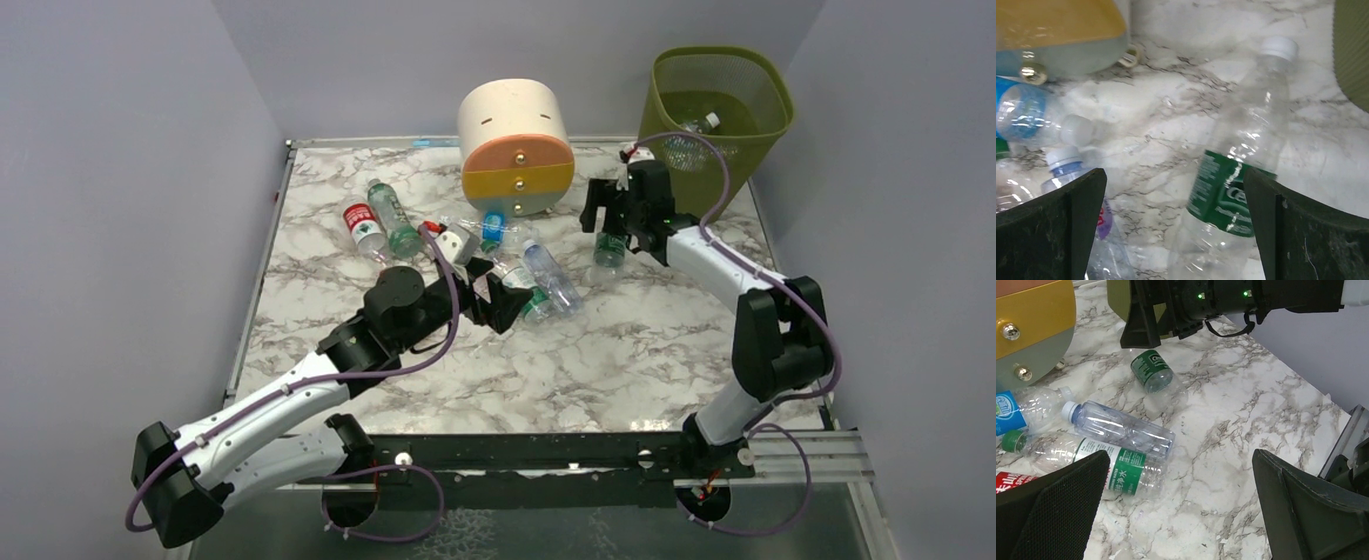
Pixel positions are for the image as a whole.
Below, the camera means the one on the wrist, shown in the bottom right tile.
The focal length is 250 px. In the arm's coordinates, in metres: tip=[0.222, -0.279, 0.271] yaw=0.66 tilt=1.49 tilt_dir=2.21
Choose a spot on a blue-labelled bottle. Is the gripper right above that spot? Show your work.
Blue-labelled bottle: pixel (1001, 411)
Spot straight below the gripper: (1136, 539)
Offset right in the picture ≈ -0.206 m
Offset up in the picture ≈ 0.141 m
Picture right, in the arm's axes = (cos(yaw), sin(yaw)) = (cos(0.66), sin(0.66)) = (0.790, 0.613)
Picture up, in the arm's axes = (-sin(yaw), cos(yaw)) = (-0.613, 0.790)
Move = offset right × picture right + offset up × picture up = -0.206 × (0.790, 0.613) + 0.141 × (-0.613, 0.790) = (-0.249, -0.015) m
Goal = tip + move = (0.222, -0.279) + (-0.249, -0.015) = (-0.027, -0.294) m
Length of the move = √((-0.249)² + (-0.015)²) = 0.249 m
Lined up (within 0.02 m)? 0.249 ≥ 0.02, so no
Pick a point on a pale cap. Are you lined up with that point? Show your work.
Pale cap: pixel (1068, 411)
Spot straight below the gripper: (1136, 539)
Offset right in the picture ≈ -0.129 m
Offset up in the picture ≈ 0.170 m
Picture right, in the arm's axes = (cos(yaw), sin(yaw)) = (cos(0.66), sin(0.66)) = (0.790, 0.613)
Picture up, in the arm's axes = (-sin(yaw), cos(yaw)) = (-0.613, 0.790)
Move = offset right × picture right + offset up × picture up = -0.129 × (0.790, 0.613) + 0.170 × (-0.613, 0.790) = (-0.206, 0.055) m
Goal = tip + move = (0.222, -0.279) + (-0.206, 0.055) = (0.016, -0.224) m
Length of the move = √((-0.206)² + 0.055²) = 0.213 m
Lined up (within 0.02 m)? 0.213 ≥ 0.02, so no
